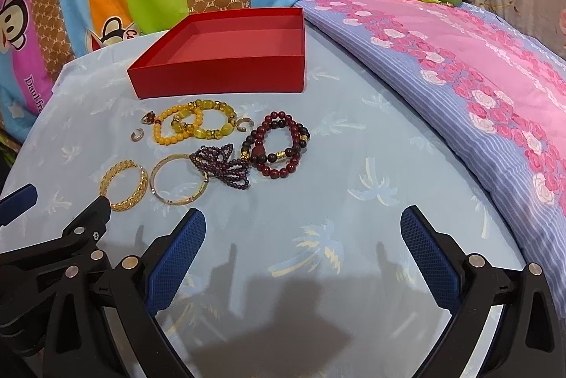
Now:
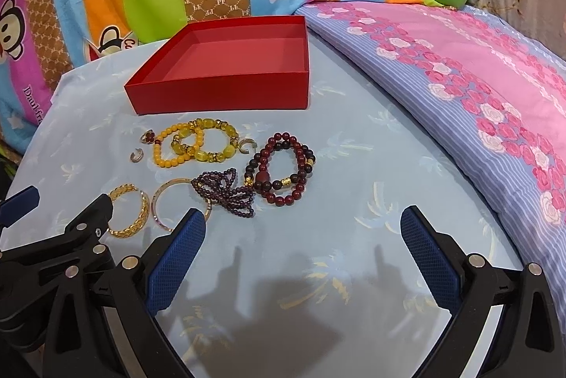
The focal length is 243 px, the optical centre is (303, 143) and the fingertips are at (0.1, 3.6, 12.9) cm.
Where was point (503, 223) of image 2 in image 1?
[495, 200]
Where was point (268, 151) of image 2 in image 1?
[264, 128]
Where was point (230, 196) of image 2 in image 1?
[227, 169]
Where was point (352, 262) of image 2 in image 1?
[343, 232]
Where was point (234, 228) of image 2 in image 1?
[229, 198]
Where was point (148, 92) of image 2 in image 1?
[150, 75]
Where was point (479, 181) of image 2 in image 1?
[470, 160]
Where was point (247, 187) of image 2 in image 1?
[243, 159]
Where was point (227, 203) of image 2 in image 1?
[224, 175]
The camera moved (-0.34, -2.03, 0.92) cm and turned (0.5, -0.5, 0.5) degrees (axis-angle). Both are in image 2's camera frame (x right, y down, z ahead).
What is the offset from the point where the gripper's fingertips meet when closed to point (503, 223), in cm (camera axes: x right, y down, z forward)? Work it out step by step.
In image 1: (495, 200)
Lens distortion: too large to triangulate
Depth by eye ≈ 16.3 cm
Right of the camera ≈ 19.0 cm
Down from the camera ≈ 7.6 cm
Offset = (right, down, depth) - fingertips = (19.0, 7.6, 16.3) - (0.1, 3.6, 12.9) = (18.9, 4.0, 3.4) cm
Between the fingers? no
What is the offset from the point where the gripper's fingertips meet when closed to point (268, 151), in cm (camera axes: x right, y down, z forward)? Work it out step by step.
In image 1: (264, 128)
Lens distortion: small
With the camera's turn undone = (264, 128) rotated by (-0.5, 0.5, -0.5) degrees = (266, 130)
Shift in y = 130 - 151 = -21 px
Pixels from centre = 130 - 143 = -13 px
Depth = (focal length * move down - pixels from centre * move ahead) / shift = (243 * (-2.03) - (-13) * 0.92) / (-21) = (-493.29 - (-11.96)) / (-21) = -481.33 / (-21) = 22.9 cm
Right of the camera = (x - centre x) * depth / focal length = (268 - 303) * 22.9 / 243 = -3.3 cm
Down from the camera = (y - centre y) * depth / focal length = (151 - 143) * 22.9 / 243 = 0.8 cm
Offset = (right, down, depth) - fingertips = (-3.3, 0.8, 22.9) - (0.1, 3.6, 12.9) = (-3.4, -2.8, 10.0) cm
Between the fingers? no
